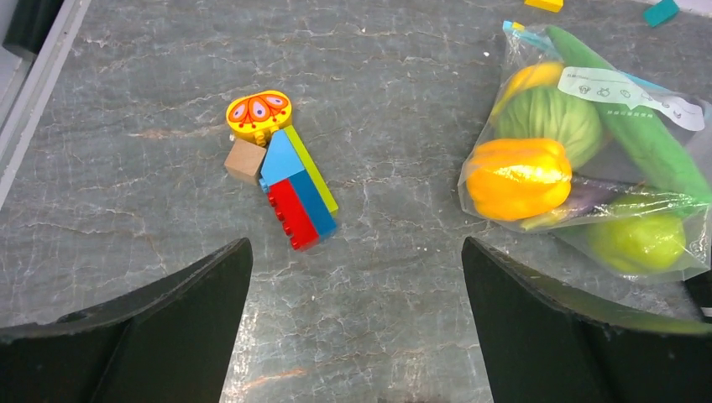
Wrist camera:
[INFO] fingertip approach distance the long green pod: 0.14 meters
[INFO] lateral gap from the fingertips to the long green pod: right 0.24 meters
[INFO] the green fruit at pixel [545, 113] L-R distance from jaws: right 0.17 meters
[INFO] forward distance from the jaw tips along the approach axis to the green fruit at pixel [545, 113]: 0.19 meters
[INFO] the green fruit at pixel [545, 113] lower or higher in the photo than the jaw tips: higher
